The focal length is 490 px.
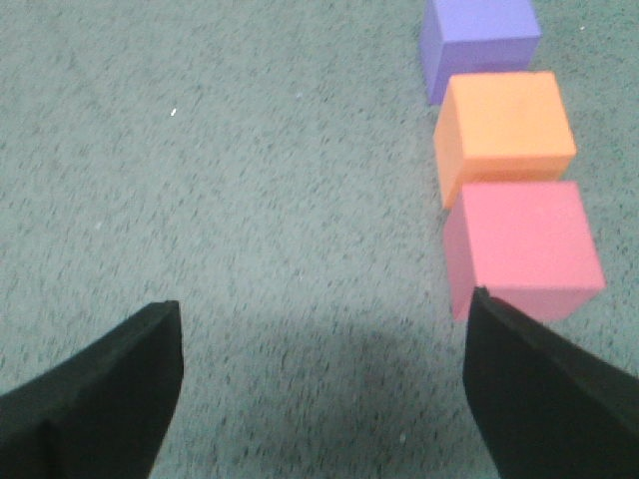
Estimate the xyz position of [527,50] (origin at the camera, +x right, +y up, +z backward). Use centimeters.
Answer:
(13.2, 10.6, -31.4)

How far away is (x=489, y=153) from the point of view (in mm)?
262

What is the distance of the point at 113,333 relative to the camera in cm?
9.3

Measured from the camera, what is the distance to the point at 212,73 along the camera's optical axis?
38.1 cm

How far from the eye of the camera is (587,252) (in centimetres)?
23.7

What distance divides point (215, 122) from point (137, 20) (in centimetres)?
13.3

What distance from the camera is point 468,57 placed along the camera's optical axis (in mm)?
318

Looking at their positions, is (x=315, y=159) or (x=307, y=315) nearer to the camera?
(x=307, y=315)

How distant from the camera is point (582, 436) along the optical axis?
2.93 inches

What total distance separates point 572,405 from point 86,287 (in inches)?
11.44

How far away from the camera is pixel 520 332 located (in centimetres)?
9.2

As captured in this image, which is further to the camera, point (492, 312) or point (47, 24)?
point (47, 24)

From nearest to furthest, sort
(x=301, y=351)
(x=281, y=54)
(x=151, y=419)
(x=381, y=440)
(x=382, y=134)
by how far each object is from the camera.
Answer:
1. (x=151, y=419)
2. (x=381, y=440)
3. (x=301, y=351)
4. (x=382, y=134)
5. (x=281, y=54)

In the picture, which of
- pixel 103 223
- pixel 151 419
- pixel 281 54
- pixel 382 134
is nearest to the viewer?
pixel 151 419

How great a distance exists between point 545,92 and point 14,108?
0.371 meters

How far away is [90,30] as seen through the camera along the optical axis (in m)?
0.410

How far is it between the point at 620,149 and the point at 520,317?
0.290m

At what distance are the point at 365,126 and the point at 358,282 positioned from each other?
119 millimetres

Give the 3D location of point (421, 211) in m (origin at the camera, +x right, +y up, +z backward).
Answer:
(0.066, 0.004, -0.316)

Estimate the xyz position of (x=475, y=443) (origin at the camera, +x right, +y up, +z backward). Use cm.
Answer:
(7.9, -11.5, -25.2)

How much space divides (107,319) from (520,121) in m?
0.263

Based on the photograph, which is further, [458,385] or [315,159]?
[315,159]

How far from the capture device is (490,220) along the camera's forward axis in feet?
0.813
